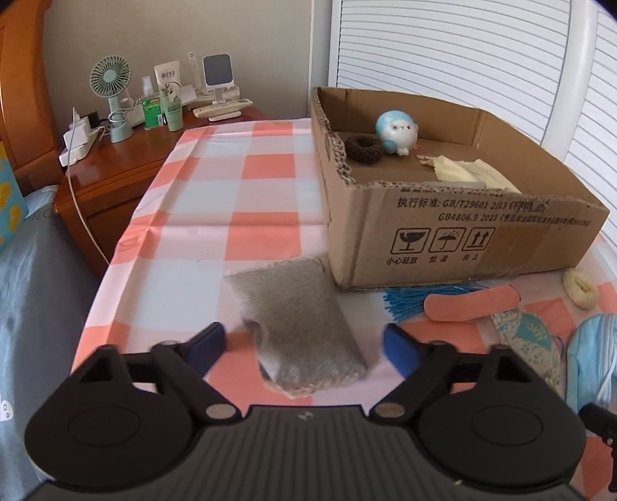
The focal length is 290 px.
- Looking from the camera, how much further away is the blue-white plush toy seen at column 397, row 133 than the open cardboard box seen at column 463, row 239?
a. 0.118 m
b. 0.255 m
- a
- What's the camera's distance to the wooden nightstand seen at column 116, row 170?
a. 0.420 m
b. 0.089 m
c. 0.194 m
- a
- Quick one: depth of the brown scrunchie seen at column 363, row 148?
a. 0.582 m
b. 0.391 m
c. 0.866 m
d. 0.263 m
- d
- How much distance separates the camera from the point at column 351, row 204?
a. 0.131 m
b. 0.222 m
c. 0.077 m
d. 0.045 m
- a
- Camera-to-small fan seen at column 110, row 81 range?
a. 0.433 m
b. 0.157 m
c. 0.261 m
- a
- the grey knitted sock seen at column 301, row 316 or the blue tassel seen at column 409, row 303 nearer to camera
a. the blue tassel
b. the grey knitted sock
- b
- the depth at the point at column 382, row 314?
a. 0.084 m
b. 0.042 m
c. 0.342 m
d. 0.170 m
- d
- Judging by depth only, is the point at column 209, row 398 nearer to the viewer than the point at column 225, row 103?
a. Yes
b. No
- a
